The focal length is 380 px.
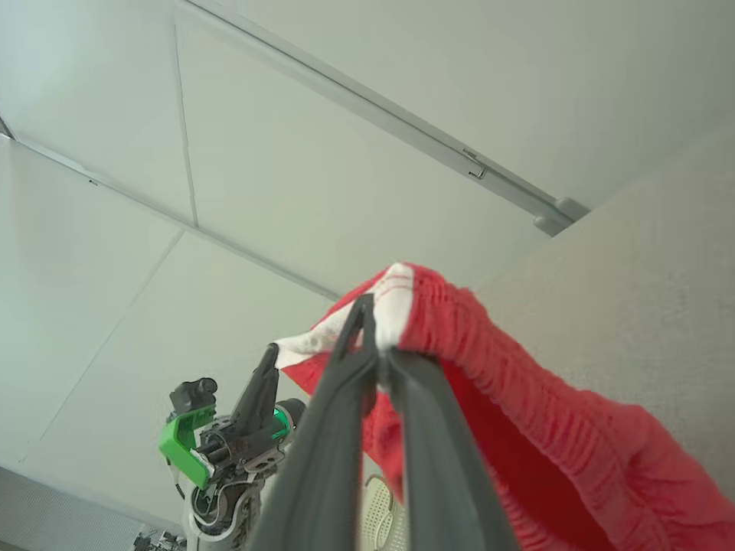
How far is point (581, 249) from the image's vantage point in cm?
44.3

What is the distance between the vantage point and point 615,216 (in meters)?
0.409

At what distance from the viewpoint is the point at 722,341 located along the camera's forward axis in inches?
10.24

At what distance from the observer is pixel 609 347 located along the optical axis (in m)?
0.347

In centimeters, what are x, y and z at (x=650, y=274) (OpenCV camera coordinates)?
(25.8, -0.1, 33.8)

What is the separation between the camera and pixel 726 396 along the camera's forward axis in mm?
245

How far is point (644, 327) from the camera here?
1.059 feet

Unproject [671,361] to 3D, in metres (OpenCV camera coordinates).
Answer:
(0.238, 0.068, 0.289)

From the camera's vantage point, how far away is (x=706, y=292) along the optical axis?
0.931ft

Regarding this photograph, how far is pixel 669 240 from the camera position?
0.334 m

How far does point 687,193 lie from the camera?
1.095 feet
